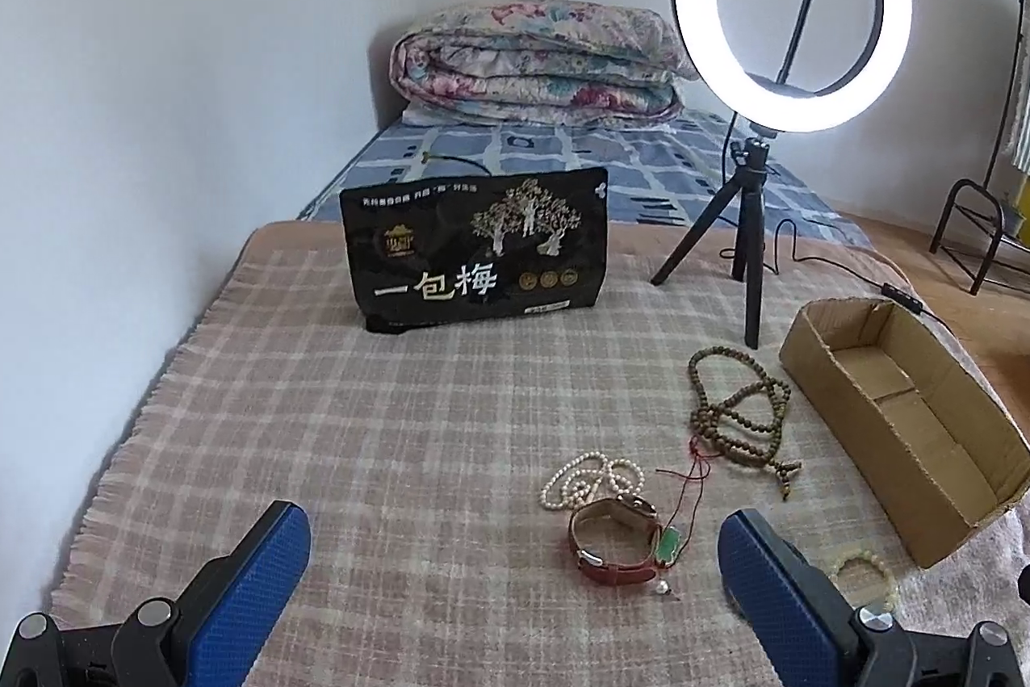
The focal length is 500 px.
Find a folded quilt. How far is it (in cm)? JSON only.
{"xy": [539, 62], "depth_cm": 101.0}
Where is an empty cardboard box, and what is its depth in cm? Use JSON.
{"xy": [910, 480], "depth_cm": 26.4}
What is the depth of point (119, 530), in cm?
27.5
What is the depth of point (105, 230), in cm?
31.7
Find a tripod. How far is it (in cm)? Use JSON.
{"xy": [749, 254], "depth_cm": 44.0}
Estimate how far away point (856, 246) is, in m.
0.66
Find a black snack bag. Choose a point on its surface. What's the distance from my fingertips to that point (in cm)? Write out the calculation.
Where the fingertips would meet: pixel (507, 497), depth ≈ 13.1 cm
Black snack bag: pixel (477, 257), depth ≈ 43.9 cm
Ahead = object depth - fingertip depth = 43.9 - 13.1 = 30.8 cm
Right of the fingertips ≈ -2.8 cm
Down from the fingertips ≈ -13.3 cm
Total distance = √(ahead² + right² + down²) = √(30.8² + (-2.8)² + (-13.3)²) = 33.7 cm
